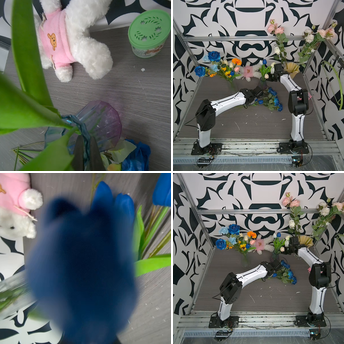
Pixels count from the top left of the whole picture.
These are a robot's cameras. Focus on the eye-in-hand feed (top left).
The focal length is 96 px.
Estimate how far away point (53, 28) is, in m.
0.236
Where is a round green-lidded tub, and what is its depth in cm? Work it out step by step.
Pixel: (149, 28)
Opposite edges: (130, 24), (165, 40)
Size in pixels = √((165 − 130)² + (40 − 24)²) = 38 px
Physical size ≈ 6.8 cm
Depth = focal length × physical size ÷ size in pixels = 96 × 6.8 ÷ 38 = 17.2 cm
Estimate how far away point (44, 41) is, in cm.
26.2
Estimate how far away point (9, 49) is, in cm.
59.5
